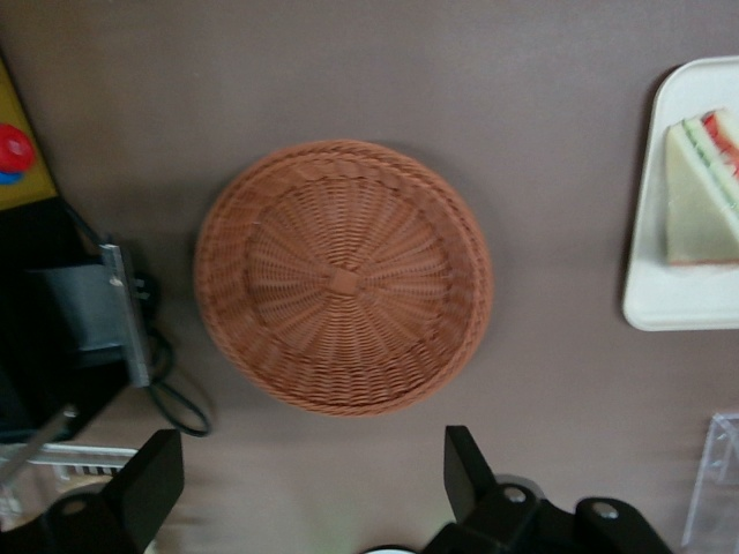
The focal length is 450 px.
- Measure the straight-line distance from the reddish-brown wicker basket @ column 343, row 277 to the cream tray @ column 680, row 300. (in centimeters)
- 36.2 centimeters
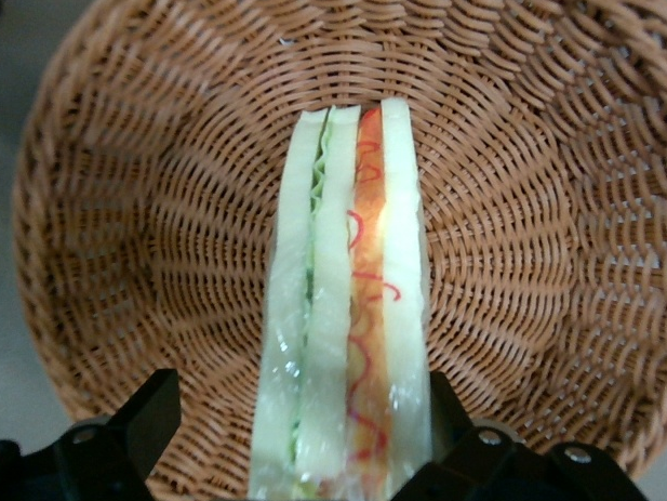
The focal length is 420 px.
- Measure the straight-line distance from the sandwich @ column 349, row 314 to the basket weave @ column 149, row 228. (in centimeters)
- 13.3 centimeters
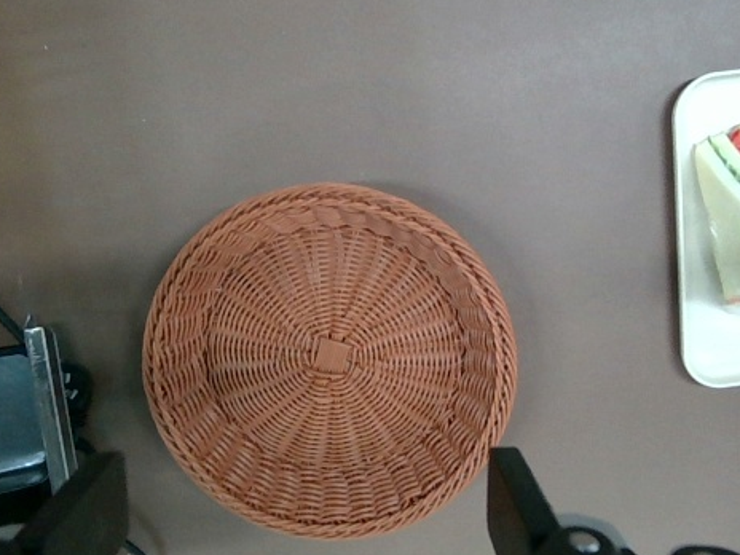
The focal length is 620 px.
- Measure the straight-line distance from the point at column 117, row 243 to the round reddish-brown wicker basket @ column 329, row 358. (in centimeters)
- 20.4 centimeters
